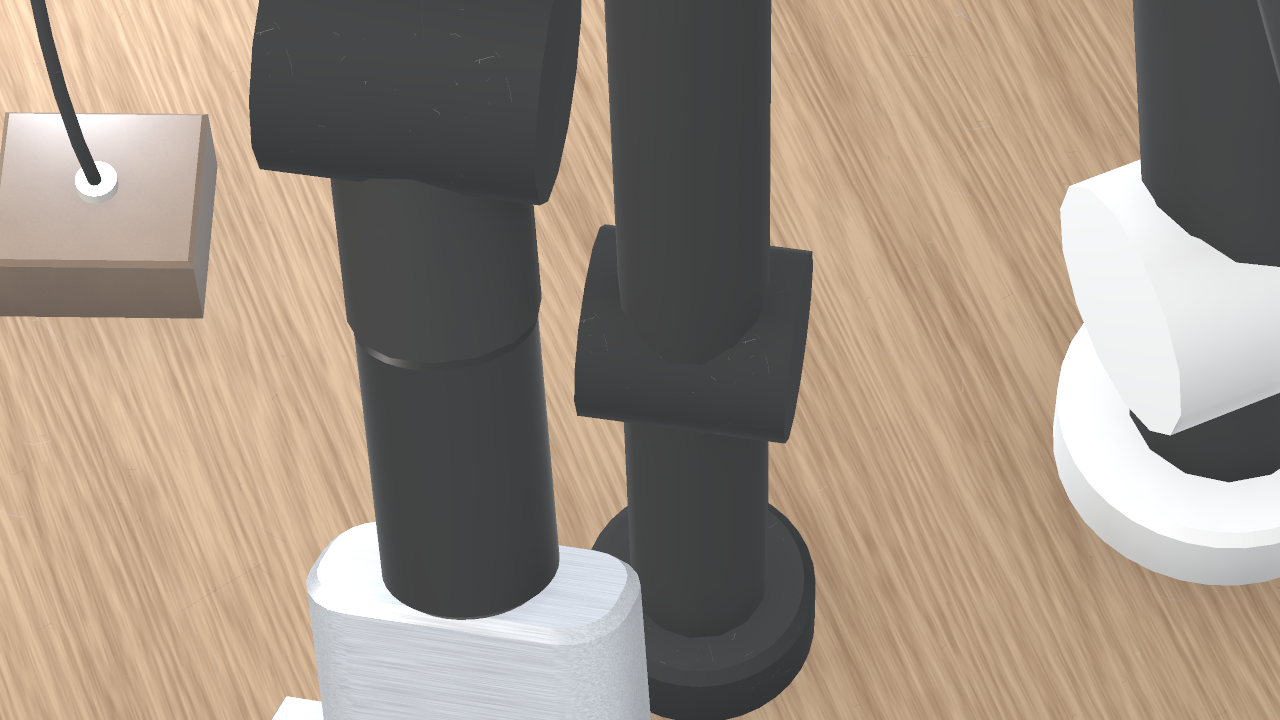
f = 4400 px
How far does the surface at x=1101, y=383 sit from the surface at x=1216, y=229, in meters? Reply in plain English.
The actual distance between the surface at x=1216, y=229 and the surface at x=1101, y=383 is close to 0.15 m.
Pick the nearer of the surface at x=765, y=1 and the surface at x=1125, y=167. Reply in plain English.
Of the surface at x=765, y=1 and the surface at x=1125, y=167, the camera is closer to the surface at x=765, y=1.
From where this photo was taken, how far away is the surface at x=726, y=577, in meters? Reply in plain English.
The depth of the surface at x=726, y=577 is 1.49 m.
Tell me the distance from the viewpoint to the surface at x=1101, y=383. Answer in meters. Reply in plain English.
From the viewpoint of this photo, the surface at x=1101, y=383 is 1.57 m away.
